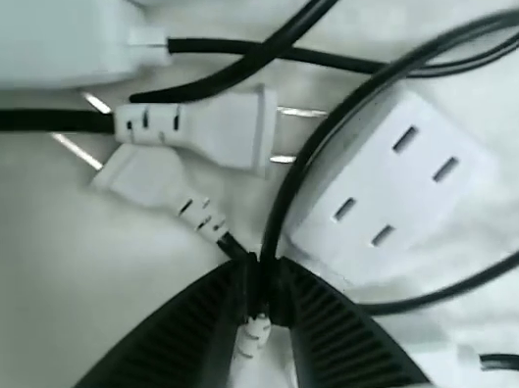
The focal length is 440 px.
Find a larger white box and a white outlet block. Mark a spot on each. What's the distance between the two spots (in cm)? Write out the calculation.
Larger white box: at (46, 31), depth ≈ 9.8 cm
White outlet block: at (389, 187), depth ≈ 11.8 cm
Difference across the image ≈ 8.7 cm
Depth difference = 11.8 - 9.8 = 2.0 cm
Straight-line distance = √(difference across the image² + depth difference²) = √(8.7² + 2.0²) = 8.9 cm
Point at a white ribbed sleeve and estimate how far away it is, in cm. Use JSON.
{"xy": [252, 348], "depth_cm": 13.2}
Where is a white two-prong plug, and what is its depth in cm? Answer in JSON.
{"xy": [203, 128], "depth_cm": 11.7}
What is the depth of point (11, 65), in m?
0.10
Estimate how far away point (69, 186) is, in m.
0.14
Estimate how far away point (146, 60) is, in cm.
10.8
